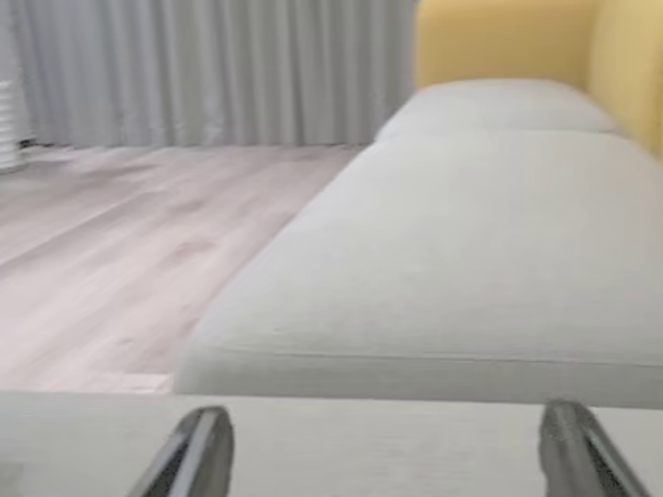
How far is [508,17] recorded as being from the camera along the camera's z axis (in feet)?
8.781

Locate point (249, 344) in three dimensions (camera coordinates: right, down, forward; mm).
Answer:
(-67, 79, 630)

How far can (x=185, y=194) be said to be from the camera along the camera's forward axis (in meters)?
2.791

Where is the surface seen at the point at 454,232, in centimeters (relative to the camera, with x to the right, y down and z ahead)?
(12.5, -1.6, 78.6)

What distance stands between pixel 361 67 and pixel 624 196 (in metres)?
2.819

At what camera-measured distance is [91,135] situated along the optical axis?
397.6 cm

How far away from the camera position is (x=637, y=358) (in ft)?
1.853

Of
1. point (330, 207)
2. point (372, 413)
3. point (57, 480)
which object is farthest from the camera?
point (330, 207)

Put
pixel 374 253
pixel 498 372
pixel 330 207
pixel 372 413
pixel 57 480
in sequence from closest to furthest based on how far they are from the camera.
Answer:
pixel 57 480
pixel 372 413
pixel 498 372
pixel 374 253
pixel 330 207

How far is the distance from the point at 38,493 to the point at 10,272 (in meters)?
1.808

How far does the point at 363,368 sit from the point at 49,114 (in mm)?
3748

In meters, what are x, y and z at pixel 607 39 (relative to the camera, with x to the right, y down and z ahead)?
(0.776, -0.580, 2.227)

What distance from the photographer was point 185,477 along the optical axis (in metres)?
0.091

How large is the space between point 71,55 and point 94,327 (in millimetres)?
2642

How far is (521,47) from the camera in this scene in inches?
105.72

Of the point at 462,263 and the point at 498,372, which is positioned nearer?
the point at 498,372

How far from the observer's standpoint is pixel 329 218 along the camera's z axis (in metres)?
0.905

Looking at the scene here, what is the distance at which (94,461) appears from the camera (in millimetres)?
369

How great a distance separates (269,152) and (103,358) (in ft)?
7.427

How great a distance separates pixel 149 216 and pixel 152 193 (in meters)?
0.357

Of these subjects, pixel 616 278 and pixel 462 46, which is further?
pixel 462 46

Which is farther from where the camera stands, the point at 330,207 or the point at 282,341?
the point at 330,207

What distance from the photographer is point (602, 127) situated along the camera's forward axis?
167.8 centimetres
